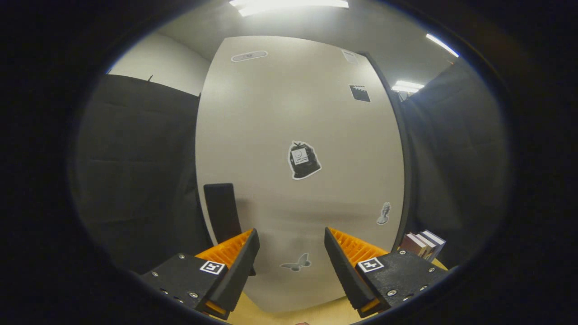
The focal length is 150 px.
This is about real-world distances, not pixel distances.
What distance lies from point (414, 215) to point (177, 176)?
67.70 inches

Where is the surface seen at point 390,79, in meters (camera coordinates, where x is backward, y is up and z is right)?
(-1.905, 2.027, 1.927)

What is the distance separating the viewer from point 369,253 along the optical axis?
8.4cm

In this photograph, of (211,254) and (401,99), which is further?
(401,99)

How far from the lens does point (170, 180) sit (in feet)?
2.359

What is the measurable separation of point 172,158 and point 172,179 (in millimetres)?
163

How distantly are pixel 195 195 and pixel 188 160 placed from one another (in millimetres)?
304

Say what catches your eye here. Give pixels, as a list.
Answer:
- pale cabinet door [298,126]

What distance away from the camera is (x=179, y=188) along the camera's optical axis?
2.517 ft

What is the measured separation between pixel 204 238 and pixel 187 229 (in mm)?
152

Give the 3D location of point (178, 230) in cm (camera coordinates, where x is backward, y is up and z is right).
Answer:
(-64.9, -45.5, -73.1)

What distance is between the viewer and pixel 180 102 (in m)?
0.805

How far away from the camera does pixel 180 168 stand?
2.667ft

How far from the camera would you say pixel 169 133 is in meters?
0.732

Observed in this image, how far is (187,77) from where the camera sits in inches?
40.67

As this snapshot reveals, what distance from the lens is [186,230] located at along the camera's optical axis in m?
0.702

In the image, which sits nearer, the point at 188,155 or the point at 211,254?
the point at 211,254
